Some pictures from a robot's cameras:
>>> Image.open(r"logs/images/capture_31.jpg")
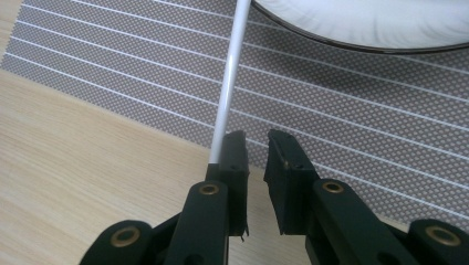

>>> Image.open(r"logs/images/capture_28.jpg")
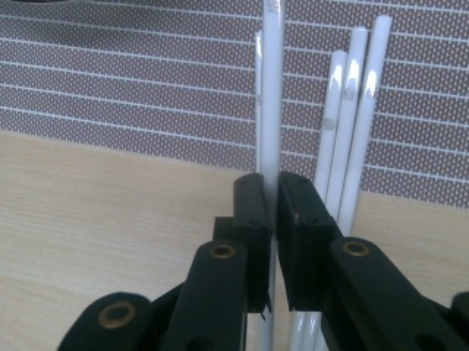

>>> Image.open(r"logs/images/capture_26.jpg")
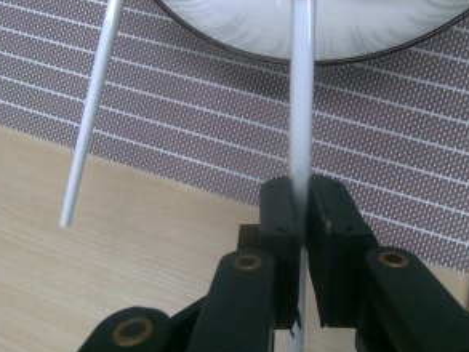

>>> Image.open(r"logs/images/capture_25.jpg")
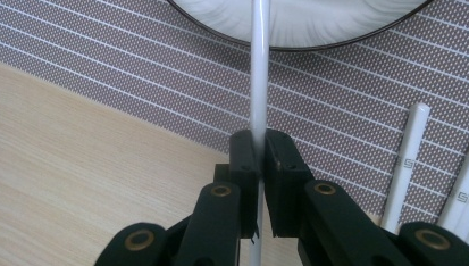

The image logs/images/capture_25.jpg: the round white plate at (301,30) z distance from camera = 13.1 centimetres
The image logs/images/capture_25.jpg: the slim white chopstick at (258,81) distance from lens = 9.0 centimetres
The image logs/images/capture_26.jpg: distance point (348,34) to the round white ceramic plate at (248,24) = 4.3 centimetres
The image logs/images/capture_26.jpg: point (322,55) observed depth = 13.3 centimetres
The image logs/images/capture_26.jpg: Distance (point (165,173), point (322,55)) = 9.4 centimetres
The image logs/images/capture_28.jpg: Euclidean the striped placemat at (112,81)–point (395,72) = 14.4 centimetres
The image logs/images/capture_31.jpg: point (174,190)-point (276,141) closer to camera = Point (276,141)
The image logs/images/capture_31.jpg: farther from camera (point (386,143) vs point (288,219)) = Point (386,143)
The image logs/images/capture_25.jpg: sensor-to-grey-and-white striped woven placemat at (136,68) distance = 16.3 centimetres
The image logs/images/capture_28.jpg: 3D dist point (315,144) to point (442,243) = 7.7 centimetres
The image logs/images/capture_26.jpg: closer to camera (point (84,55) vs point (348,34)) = Point (348,34)
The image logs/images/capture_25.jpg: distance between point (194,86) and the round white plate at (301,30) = 7.1 centimetres
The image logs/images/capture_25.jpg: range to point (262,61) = 8.9 centimetres
